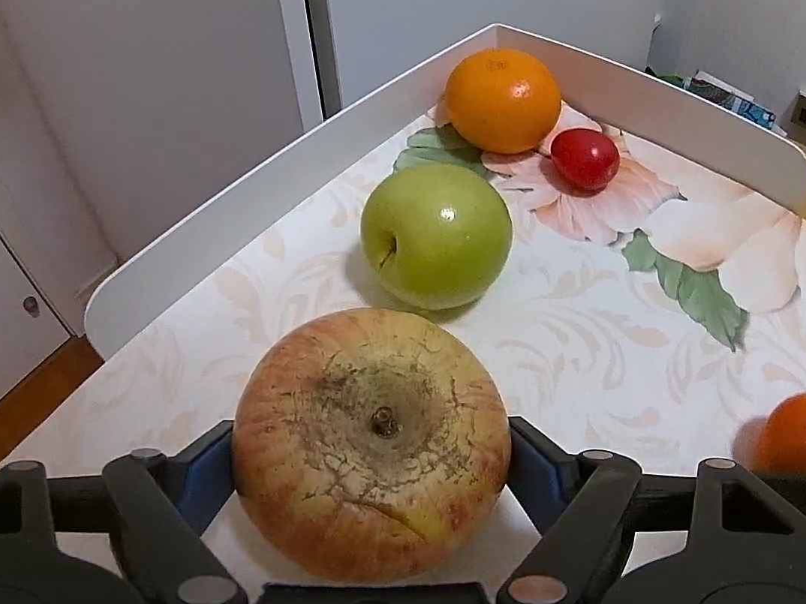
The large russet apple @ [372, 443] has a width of 6.2cm.
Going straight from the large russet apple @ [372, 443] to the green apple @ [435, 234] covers 8.7cm.
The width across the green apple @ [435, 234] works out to 5.3cm.
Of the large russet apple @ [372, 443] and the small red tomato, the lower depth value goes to the large russet apple.
